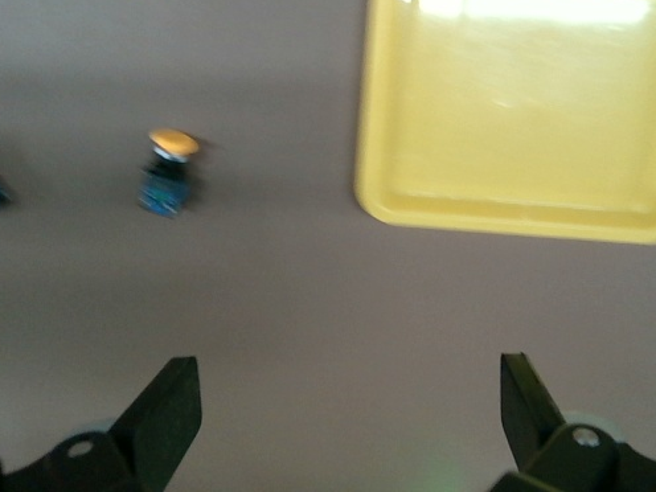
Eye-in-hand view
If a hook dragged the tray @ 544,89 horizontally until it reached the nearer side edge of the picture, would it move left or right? Right.
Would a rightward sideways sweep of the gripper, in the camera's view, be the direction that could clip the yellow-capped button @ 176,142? No.
